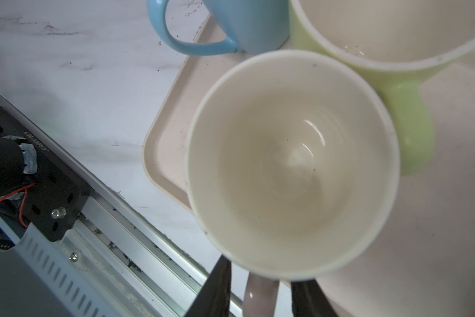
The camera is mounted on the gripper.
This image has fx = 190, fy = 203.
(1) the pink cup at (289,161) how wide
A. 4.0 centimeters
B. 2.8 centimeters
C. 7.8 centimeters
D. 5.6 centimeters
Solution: C
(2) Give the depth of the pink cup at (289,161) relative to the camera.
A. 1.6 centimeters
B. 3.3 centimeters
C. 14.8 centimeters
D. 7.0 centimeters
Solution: C
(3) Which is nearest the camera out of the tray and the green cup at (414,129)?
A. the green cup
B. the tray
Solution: A
